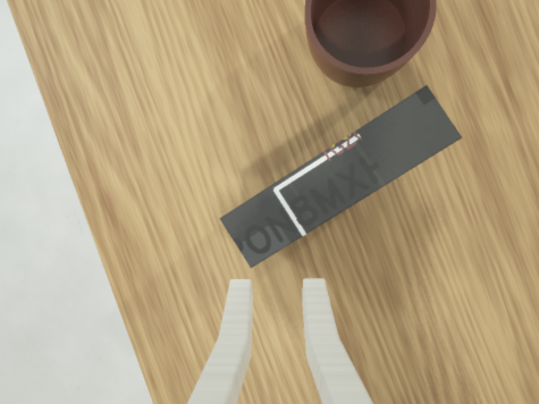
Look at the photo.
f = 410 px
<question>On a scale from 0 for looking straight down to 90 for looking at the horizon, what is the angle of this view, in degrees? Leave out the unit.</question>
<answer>7</answer>
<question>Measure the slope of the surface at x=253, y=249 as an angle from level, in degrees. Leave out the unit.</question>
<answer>0</answer>
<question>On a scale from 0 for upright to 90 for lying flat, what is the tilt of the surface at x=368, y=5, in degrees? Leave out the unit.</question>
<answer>90</answer>
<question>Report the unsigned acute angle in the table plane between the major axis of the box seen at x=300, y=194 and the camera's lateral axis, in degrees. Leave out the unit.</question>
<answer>33</answer>
